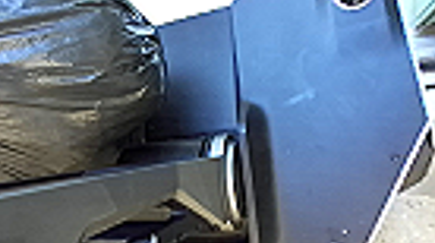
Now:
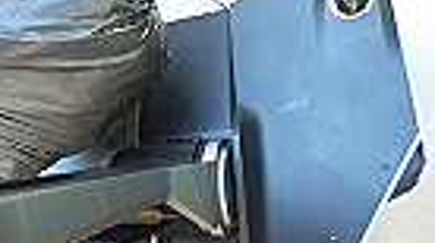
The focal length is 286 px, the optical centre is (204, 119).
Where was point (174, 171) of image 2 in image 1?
[181, 167]
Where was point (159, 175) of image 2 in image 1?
[165, 171]
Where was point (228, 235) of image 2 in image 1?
[238, 230]
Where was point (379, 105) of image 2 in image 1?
[386, 95]
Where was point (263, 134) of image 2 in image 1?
[269, 127]
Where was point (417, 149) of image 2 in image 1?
[427, 137]
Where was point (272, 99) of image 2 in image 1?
[277, 93]
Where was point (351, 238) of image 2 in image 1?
[361, 232]
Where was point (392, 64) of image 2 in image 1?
[398, 54]
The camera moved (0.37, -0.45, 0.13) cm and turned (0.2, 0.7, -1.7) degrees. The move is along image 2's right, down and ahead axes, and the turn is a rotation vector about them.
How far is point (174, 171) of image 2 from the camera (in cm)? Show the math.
In image 1: (181, 167)
Lens distortion: small
With the camera's turn undone = (181, 167) rotated by (-0.2, -0.7, 1.7) degrees = (176, 167)
Disparity in y = 167 - 171 = -4 px, too small to triangulate
Depth by eye ~ 27.0 cm
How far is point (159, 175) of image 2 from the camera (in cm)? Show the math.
In image 1: (165, 171)
Lens distortion: small
With the camera's turn undone = (165, 171) rotated by (-0.2, -0.7, 1.7) degrees = (160, 171)
Disparity in y = 171 - 175 = -4 px, too small to triangulate
Depth by eye ~ 24.3 cm
